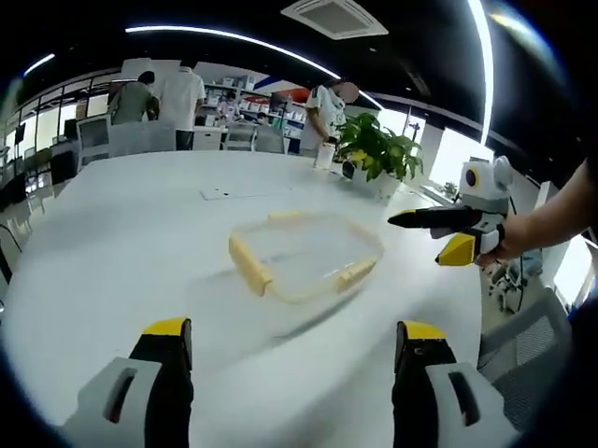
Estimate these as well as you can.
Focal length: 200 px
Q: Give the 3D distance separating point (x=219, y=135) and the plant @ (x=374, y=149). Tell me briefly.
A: The actual distance between point (x=219, y=135) and the plant @ (x=374, y=149) is close to 258.3 centimeters.
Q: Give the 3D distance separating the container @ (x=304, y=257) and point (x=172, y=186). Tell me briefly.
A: The actual distance between the container @ (x=304, y=257) and point (x=172, y=186) is close to 37.4 centimeters.
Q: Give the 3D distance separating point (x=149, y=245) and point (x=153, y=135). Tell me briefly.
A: The actual distance between point (x=149, y=245) and point (x=153, y=135) is close to 108.1 centimeters.
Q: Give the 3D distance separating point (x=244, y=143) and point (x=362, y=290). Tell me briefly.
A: The actual distance between point (x=244, y=143) and point (x=362, y=290) is close to 295.5 centimeters.
